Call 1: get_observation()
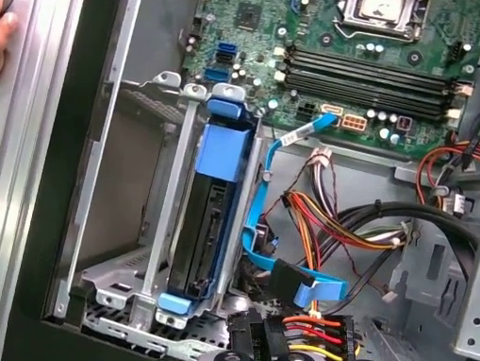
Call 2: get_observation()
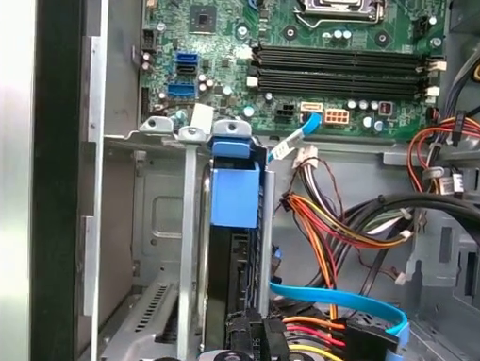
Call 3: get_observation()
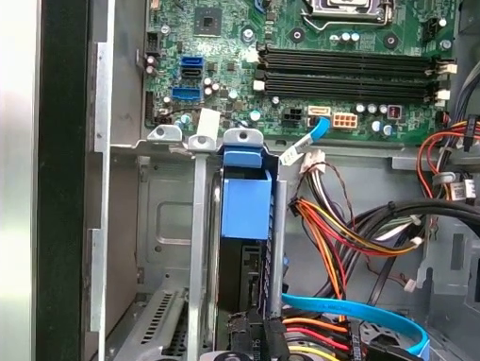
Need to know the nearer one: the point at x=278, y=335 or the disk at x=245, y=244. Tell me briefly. Looks like the point at x=278, y=335.
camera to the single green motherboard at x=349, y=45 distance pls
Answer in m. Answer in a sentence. The depth is 0.30m.
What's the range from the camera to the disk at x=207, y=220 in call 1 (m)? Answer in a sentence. The disk at x=207, y=220 in call 1 sits about 0.20m away.
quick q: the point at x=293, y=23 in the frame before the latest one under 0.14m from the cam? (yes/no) No.
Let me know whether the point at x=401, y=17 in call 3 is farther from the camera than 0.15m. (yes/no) Yes.
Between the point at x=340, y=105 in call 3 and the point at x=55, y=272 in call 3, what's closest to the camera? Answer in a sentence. The point at x=55, y=272 in call 3 is nearer the lens.
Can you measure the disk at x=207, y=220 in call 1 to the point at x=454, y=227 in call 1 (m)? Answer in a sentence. My estimate is 0.15m.
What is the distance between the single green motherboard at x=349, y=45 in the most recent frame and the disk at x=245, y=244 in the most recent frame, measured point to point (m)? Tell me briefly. Roughly 0.21m in a straight line.
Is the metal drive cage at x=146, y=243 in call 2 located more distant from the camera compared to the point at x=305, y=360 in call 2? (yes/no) Yes.
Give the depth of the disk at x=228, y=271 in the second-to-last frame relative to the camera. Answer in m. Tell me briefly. Roughly 0.18m from the viewpoint.
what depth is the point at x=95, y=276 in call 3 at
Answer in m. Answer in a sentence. The camera is 0.15m from the point at x=95, y=276 in call 3.
